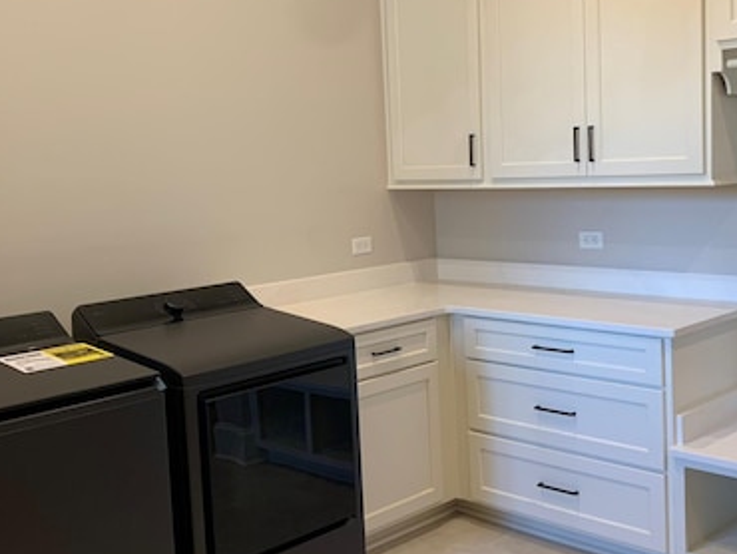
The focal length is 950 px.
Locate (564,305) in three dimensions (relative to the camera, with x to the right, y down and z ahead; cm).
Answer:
(74, 11, 357)

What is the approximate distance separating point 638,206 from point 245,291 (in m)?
1.56

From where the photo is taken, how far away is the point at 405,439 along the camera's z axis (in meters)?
3.52

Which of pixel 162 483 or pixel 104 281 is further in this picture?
pixel 104 281

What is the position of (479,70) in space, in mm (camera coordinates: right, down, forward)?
(449, -836, 3816)

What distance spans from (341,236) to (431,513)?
1204 mm

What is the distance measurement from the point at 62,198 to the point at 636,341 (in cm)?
196

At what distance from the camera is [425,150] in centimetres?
407

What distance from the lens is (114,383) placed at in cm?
248

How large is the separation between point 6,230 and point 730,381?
2499 mm

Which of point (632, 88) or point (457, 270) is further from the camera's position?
point (457, 270)

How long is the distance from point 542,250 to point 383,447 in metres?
1.17

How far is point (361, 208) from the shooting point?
4.14 m

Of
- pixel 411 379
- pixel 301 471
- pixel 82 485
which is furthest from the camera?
pixel 411 379

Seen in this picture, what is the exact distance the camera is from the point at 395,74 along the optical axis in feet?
13.6

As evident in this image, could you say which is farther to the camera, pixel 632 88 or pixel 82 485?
pixel 632 88

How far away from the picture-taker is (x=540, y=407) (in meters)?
3.43

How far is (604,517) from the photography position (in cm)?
329

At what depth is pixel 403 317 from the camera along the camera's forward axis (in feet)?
11.4

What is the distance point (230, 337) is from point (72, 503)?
755 millimetres

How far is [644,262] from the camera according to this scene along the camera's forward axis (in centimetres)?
369

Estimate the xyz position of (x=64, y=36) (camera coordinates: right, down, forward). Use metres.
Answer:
(-1.01, -0.80, 3.15)

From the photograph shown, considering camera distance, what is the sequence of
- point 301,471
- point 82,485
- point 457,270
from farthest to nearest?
point 457,270 → point 301,471 → point 82,485
